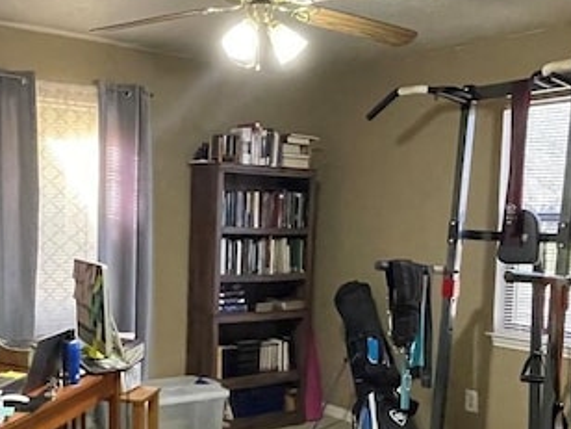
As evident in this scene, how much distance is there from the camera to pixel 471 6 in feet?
12.1

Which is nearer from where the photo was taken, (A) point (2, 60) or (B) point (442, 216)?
(A) point (2, 60)

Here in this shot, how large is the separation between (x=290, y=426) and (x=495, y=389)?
137 centimetres

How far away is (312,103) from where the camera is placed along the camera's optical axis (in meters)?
5.31

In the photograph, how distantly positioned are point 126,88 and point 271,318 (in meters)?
1.76

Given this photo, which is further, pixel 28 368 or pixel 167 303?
pixel 167 303

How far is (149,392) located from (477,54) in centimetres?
267

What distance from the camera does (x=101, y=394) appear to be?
294cm

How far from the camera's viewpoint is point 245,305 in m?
4.71

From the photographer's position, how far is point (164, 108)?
4538 millimetres

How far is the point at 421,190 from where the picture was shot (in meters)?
4.63

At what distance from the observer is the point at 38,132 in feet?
12.8

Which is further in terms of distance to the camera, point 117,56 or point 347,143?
point 347,143

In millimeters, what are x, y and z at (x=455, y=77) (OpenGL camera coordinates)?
(976, 798, -4529)

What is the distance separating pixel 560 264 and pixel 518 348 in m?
0.91

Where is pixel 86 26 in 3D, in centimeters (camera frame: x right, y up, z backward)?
(-109, 102, -390)

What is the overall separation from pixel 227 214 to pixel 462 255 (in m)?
1.43

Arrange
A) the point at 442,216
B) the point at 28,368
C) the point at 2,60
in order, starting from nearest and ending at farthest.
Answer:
1. the point at 28,368
2. the point at 2,60
3. the point at 442,216

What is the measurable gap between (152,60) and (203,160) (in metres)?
0.69

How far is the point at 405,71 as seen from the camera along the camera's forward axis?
15.7ft

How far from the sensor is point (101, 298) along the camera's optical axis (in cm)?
293

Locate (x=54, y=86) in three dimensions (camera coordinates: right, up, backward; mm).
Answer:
(-1307, 725, -3994)

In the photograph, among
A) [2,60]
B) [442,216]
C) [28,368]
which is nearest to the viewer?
[28,368]
